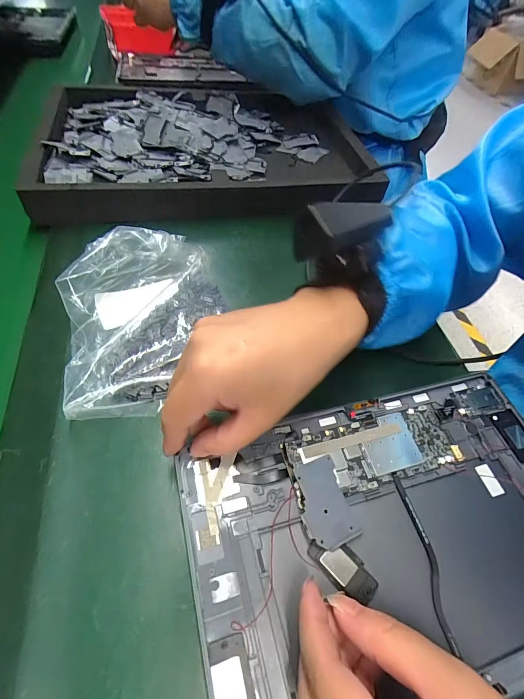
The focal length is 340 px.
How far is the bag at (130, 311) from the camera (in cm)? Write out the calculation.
Edge pixels: (140, 227), (140, 416)
True size ≈ 16.5 cm
Size in pixels = 416 - 227 = 189 px
Distance = focal length · true size / size in pixels = 340 · 16.5 / 189 = 29.7 cm
